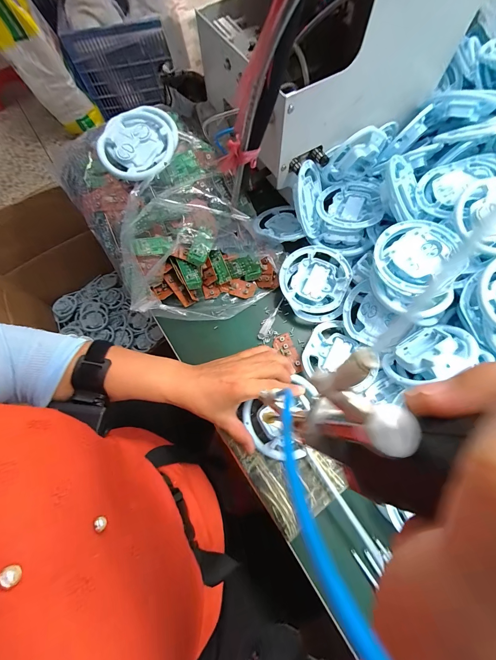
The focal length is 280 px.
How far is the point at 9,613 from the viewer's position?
0.136m

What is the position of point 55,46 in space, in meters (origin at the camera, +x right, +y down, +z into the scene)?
(-0.782, -1.151, 1.145)

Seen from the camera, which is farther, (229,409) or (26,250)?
(26,250)

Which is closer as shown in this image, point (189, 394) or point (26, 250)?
point (189, 394)

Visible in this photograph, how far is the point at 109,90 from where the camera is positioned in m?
1.454

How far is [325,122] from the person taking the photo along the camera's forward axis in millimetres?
379

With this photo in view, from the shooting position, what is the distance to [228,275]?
1.476ft

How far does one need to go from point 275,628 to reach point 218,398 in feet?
0.633

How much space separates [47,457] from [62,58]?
1.690 meters

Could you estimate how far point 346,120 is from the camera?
0.392m

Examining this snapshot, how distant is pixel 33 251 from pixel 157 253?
87.2cm

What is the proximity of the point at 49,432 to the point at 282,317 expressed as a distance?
32.1 centimetres

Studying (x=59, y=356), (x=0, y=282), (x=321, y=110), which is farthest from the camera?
(x=0, y=282)

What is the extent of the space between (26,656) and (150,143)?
48.9 centimetres

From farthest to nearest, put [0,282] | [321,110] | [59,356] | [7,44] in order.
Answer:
[7,44] > [0,282] > [321,110] > [59,356]

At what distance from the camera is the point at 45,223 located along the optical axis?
0.952 metres

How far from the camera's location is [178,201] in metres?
0.380

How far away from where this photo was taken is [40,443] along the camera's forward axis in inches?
7.68

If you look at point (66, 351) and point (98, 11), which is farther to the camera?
point (98, 11)

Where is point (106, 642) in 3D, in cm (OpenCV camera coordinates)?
(-7.8, 17.1, 15.4)

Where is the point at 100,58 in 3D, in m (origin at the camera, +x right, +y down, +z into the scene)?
(-0.678, -1.255, 1.299)

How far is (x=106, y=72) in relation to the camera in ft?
4.482

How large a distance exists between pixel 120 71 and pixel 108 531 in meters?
1.909
